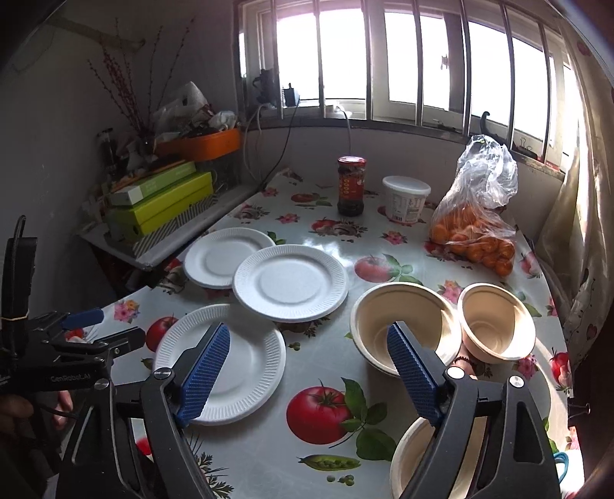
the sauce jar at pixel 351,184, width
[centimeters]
5.9 centimeters
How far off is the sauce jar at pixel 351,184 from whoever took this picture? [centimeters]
50.8 centimeters
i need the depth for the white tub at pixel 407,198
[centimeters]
47.5 centimeters
